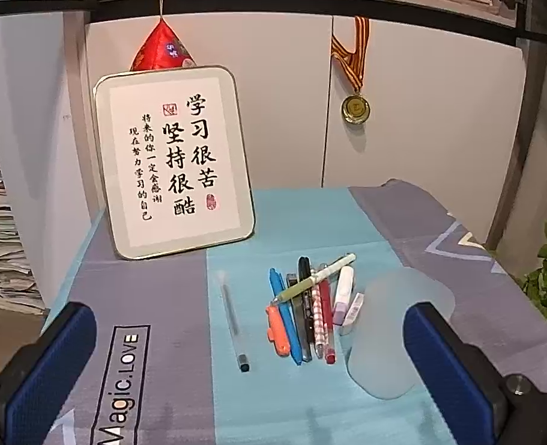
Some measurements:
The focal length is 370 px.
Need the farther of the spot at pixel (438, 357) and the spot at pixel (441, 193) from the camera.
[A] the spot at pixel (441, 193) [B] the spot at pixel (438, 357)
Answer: [A]
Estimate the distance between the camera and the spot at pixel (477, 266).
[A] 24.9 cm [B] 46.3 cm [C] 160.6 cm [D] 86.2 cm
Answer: [B]
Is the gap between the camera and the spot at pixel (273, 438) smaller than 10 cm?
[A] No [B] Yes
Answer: [A]
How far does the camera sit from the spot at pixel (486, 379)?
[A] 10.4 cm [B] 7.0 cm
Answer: [B]
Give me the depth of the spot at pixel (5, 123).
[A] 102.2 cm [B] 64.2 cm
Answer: [B]
